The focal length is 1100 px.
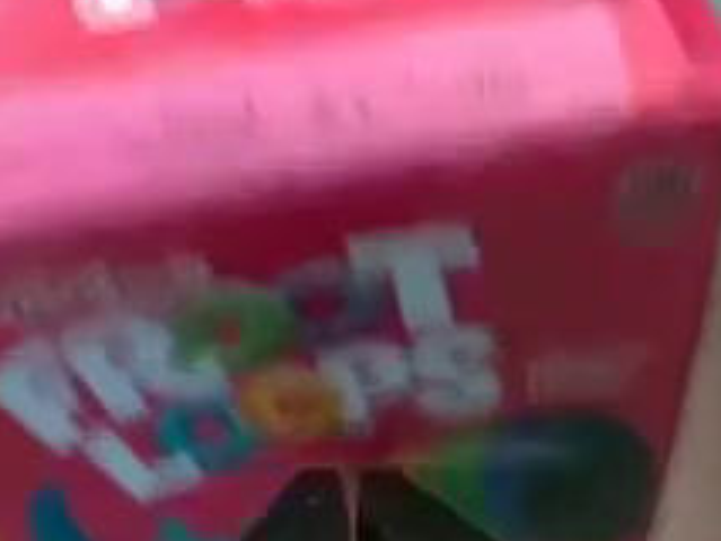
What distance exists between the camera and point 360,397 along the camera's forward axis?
0.319 ft

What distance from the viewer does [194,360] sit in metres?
0.09

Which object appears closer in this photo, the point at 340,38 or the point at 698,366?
the point at 340,38

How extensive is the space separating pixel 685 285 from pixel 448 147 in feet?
0.08

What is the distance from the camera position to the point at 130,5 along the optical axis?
9.0cm

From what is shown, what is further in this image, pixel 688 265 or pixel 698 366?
pixel 698 366

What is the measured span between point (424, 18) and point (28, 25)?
0.106 feet

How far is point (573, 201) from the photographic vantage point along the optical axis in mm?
83

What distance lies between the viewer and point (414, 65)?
0.08m

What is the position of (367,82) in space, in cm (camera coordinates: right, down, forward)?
(0.0, -1.4, 8.2)

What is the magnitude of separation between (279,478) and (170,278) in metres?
0.03

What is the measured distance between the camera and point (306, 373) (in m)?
0.09

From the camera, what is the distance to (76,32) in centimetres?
8.8

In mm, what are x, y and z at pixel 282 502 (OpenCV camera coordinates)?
(-7, 20, 95)

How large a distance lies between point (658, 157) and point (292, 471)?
0.150 feet

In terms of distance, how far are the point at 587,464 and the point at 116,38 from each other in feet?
0.19

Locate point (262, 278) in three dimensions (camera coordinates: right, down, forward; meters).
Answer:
(-0.008, 0.001, 0.085)

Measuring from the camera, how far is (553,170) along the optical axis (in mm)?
81

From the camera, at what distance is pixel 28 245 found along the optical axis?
3.13 inches
